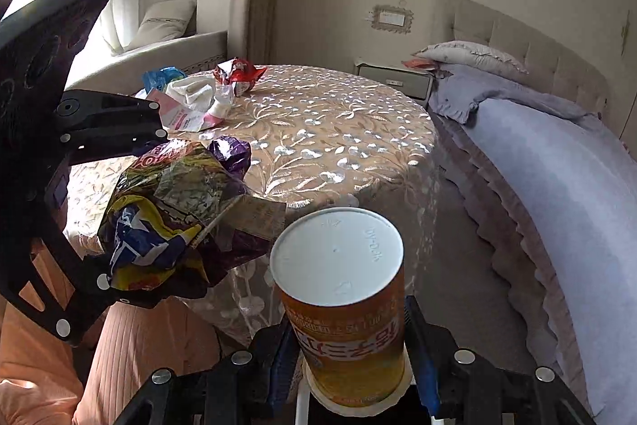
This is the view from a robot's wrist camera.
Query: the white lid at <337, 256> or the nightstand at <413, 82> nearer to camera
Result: white lid
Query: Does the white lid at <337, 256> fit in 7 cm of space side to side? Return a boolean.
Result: True
